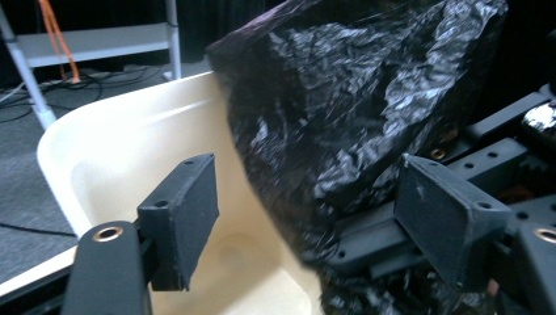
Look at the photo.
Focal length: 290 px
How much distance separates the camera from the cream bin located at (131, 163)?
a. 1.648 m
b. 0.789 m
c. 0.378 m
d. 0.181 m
d.
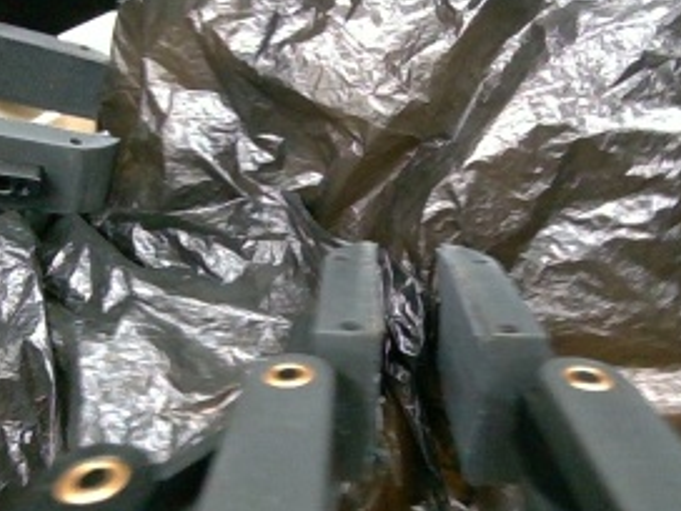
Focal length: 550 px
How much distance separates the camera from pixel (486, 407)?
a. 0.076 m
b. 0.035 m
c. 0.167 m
a.
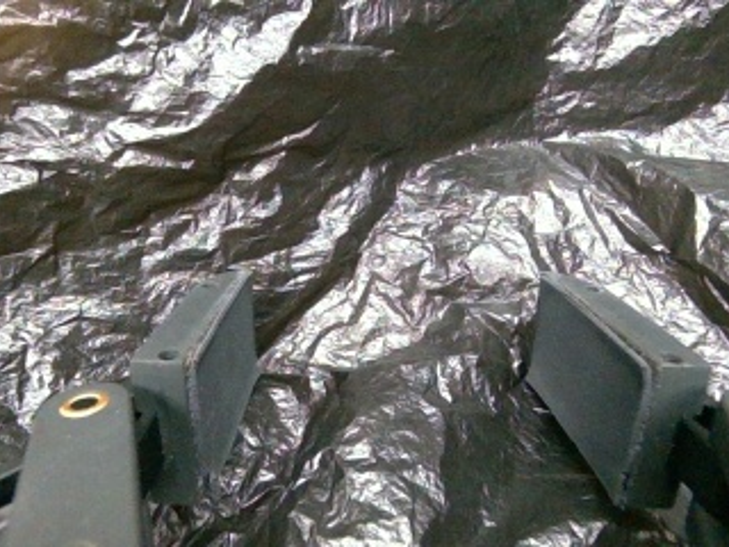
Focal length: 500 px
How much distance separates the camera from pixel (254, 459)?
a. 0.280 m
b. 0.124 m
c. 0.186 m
b.
